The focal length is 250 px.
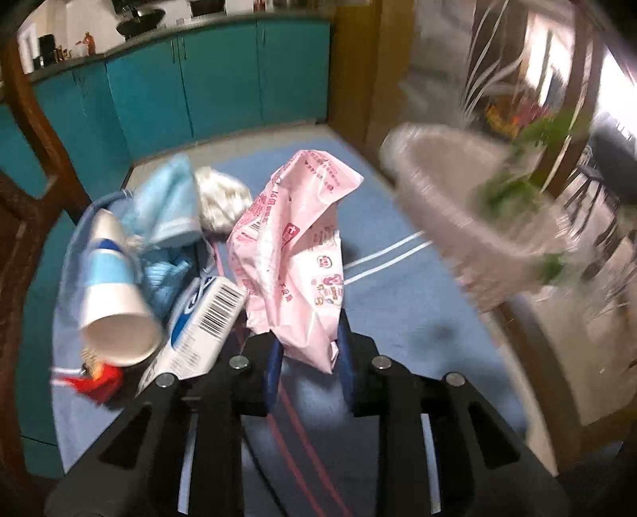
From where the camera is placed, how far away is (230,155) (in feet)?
3.881

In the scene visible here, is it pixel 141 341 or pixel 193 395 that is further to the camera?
pixel 141 341

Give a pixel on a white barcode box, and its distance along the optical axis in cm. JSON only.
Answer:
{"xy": [199, 330], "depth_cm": 12.0}

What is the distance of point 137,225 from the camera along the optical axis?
0.486ft

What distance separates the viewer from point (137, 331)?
0.113m

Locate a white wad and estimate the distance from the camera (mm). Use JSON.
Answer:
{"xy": [219, 199], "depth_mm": 200}

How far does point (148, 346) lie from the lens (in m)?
0.120

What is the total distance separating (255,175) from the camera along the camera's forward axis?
0.290 metres

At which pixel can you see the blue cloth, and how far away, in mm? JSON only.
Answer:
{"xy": [397, 302], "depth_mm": 182}

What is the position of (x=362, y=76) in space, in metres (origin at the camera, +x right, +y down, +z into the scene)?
(0.262, -0.885, 0.945)

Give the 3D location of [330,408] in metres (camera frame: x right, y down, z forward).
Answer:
(0.014, 0.096, 0.134)

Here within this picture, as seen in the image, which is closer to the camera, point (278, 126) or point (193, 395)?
point (193, 395)

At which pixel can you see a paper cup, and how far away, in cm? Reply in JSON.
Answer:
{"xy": [112, 302], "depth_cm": 9.7}

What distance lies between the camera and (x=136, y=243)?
14.8cm

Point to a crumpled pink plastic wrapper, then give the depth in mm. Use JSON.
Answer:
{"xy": [295, 255], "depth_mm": 120}

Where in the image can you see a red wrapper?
[95, 377]

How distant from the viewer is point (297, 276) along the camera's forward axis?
0.375 feet

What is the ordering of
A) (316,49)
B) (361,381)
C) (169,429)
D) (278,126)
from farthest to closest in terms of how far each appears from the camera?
(278,126)
(316,49)
(361,381)
(169,429)

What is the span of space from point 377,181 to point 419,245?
108 mm

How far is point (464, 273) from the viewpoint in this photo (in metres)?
0.221

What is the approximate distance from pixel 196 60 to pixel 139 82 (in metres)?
0.334

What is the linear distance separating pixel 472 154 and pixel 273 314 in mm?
405

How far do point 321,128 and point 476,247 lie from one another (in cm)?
152.1
